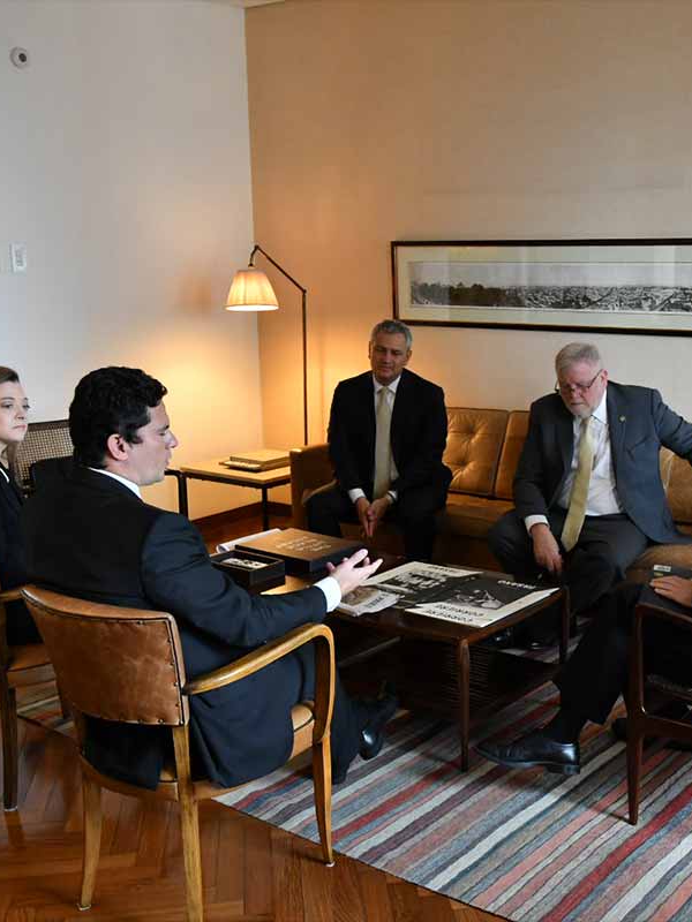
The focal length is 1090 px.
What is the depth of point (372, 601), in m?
3.631
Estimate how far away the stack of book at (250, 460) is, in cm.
597.7
